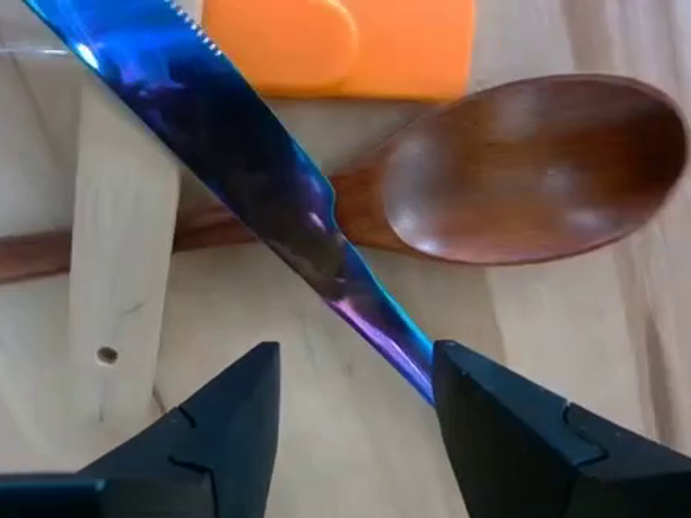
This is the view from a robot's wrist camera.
Operator: Suppose a check flags an error unless the pale wooden handle sits right of the gripper from the camera's view. Would the check pass?
[1] no
[2] yes
Robot: 1
Operator: Imagine arms parked at each side of the frame. Which arm, right or left, would need to stretch more to reach the pale wooden handle?
[1] right
[2] left
Robot: 1
